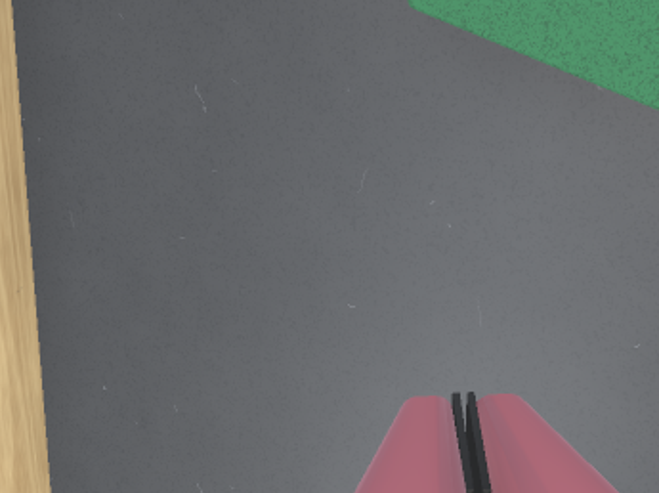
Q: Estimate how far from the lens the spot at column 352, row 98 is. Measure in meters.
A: 0.397m
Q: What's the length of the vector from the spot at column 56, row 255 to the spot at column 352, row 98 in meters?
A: 0.219m
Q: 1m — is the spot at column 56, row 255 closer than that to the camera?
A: yes
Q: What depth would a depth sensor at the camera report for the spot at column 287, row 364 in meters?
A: 0.467m
